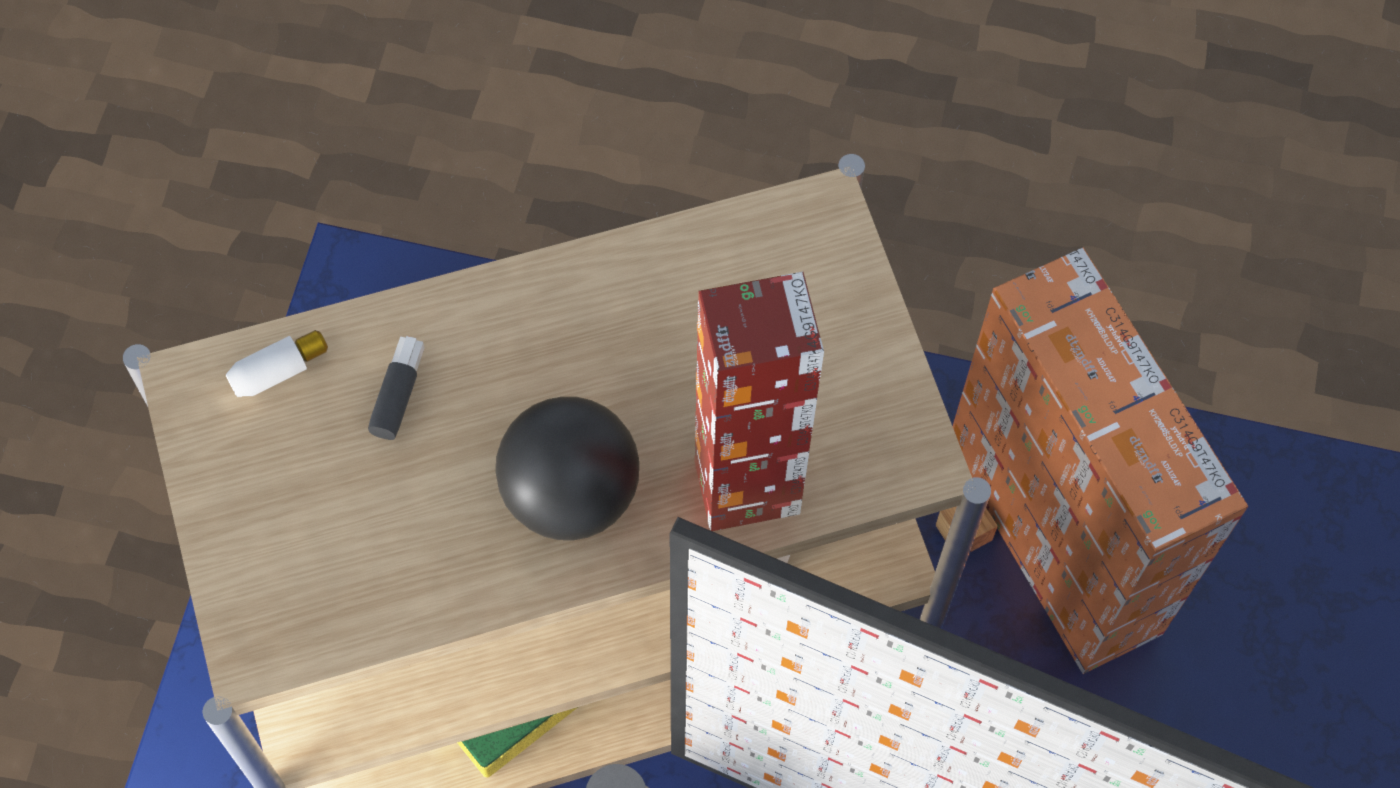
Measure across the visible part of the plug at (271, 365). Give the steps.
True size ~ 4.9 cm
Edges: (231, 385), (324, 339)
Size in the image = sqrt((324 - 231)**2 + (385 - 339)**2) = 104 px
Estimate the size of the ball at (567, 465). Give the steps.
True size ~ 6.5 cm
Edges: (567, 396), (567, 539)
Size in the image = 539 - 396 = 143 px
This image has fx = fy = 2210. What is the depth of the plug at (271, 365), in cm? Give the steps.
Distance = focal length * true size / size in the image = 2210 * 4.9 / 104 = 104.1 cm
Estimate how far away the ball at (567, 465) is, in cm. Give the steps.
Distance = focal length * true size / size in the image = 2210 * 6.5 / 143 = 100.5 cm
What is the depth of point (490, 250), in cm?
245.7
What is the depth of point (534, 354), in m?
1.083
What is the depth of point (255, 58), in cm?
255.4
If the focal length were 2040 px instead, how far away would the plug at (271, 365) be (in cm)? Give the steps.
Distance = focal length * true size / size in the image = 2040 * 4.9 / 104 = 96.1 cm
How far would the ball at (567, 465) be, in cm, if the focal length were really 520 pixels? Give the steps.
Distance = focal length * true size / size in the image = 520 * 6.5 / 143 = 23.6 cm
